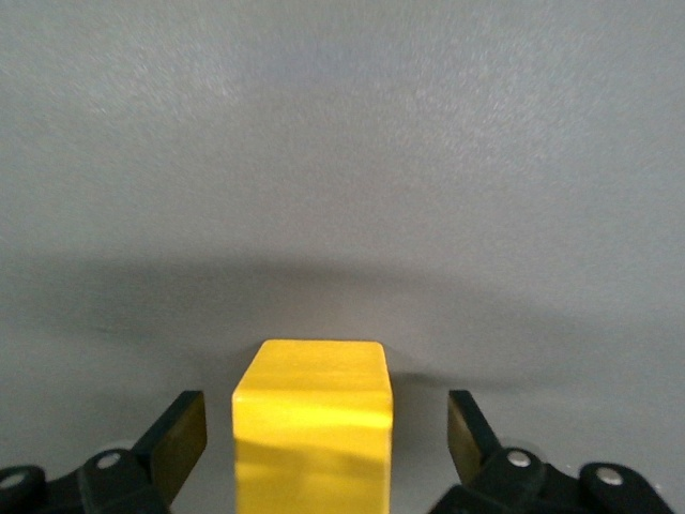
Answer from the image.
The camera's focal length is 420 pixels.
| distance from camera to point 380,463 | 12.5 centimeters |
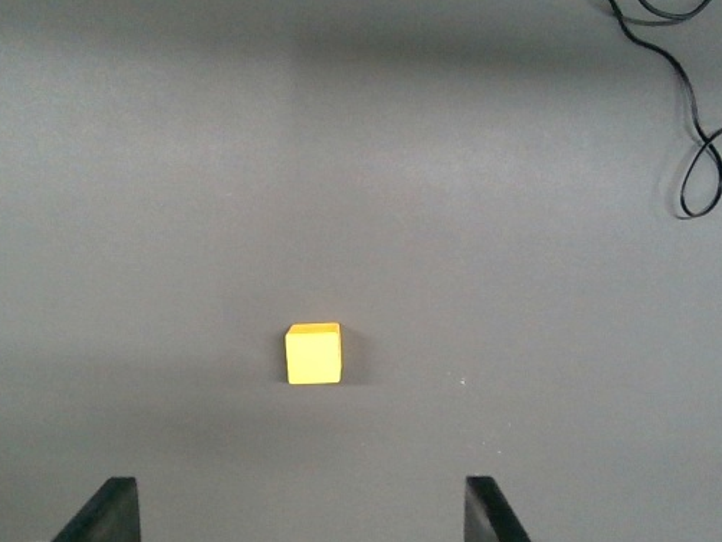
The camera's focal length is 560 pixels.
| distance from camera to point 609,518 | 60.7 centimeters |
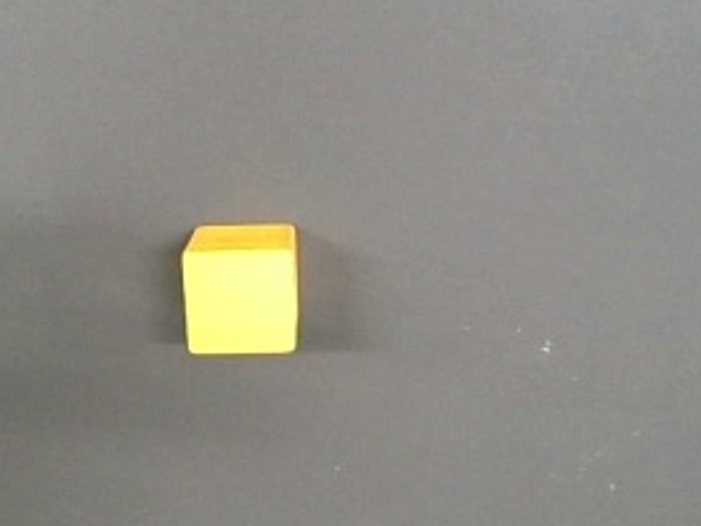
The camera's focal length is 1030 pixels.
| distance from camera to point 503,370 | 54.1 centimeters |
